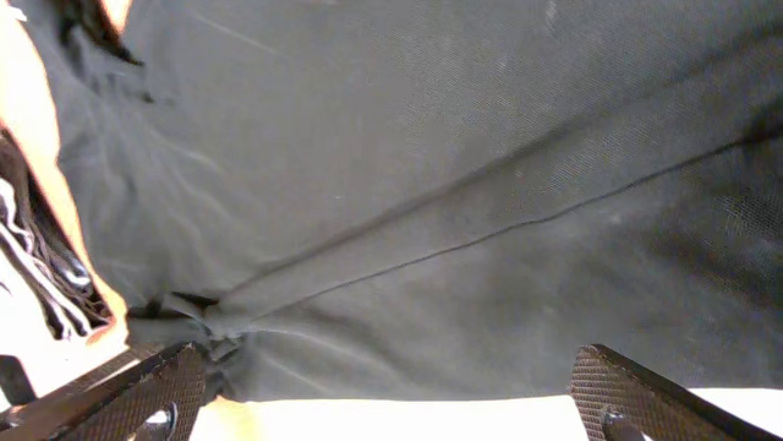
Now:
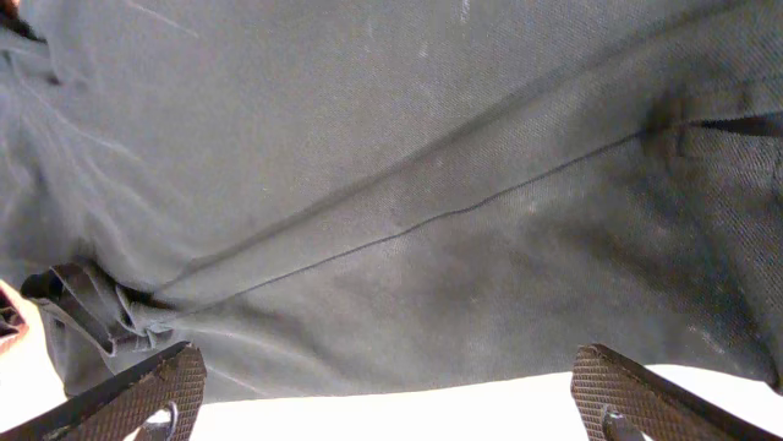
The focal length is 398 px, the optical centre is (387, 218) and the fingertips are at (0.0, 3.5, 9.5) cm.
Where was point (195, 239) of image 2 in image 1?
[268, 243]
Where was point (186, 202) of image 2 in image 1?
[262, 209]
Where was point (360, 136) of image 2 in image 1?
[435, 146]
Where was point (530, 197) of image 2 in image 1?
[613, 208]
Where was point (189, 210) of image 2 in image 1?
[264, 215]
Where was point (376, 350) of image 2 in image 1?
[445, 357]
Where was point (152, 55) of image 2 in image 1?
[235, 73]
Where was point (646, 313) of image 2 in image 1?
[748, 332]
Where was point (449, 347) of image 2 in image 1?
[522, 357]
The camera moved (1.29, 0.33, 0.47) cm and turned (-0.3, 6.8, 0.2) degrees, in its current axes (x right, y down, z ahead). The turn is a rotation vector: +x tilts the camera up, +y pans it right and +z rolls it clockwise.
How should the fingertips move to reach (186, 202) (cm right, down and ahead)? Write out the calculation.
In image 1: (262, 209)
Lens distortion: small
Without the rotation = (262, 209) rotated by (0.3, -6.8, -0.2) degrees = (208, 207)
Parallax in x = 208 - 186 = 22 px
Pixels from centre = 208 - 387 = -179 px
Depth = (focal length · move right - pixels from centre · move ahead) / parallax = (398 · 1.29 - (-179) · 0.47) / 22 = (513.42 - (-84.13)) / 22 = 597.55 / 22 = 27.2 cm
Right of the camera = (x - centre x) · depth / focal length = (186 - 387) · 27.2 / 398 = -13.7 cm
Down from the camera = (y - centre y) · depth / focal length = (202 - 218) · 27.2 / 398 = -1.1 cm
Offset = (right, down, depth) - fingertips = (-13.7, -1.1, 27.2) - (0.0, 3.5, 9.5) = (-13.7, -4.6, 17.7) cm
Between the fingers? no
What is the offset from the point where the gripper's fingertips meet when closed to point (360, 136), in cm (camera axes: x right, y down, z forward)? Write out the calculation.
In image 1: (435, 146)
Lens distortion: small
Without the rotation = (435, 146) rotated by (0.3, -6.8, -0.2) degrees = (387, 144)
Parallax in x = 387 - 360 = 27 px
Pixels from centre = 387 - 387 = 0 px
Depth = (focal length · move right - pixels from centre · move ahead) / parallax = (398 · 1.29 - 0 · 0.47) / 27 = (513.42 - 0) / 27 = 513.42 / 27 = 19.0 cm
Right of the camera = (x - centre x) · depth / focal length = (360 - 387) · 19.0 / 398 = -1.3 cm
Down from the camera = (y - centre y) · depth / focal length = (136 - 218) · 19.0 / 398 = -3.9 cm
Offset = (right, down, depth) - fingertips = (-1.3, -3.9, 19.0) - (0.0, 3.5, 9.5) = (-1.3, -7.4, 9.5) cm
Between the fingers? no
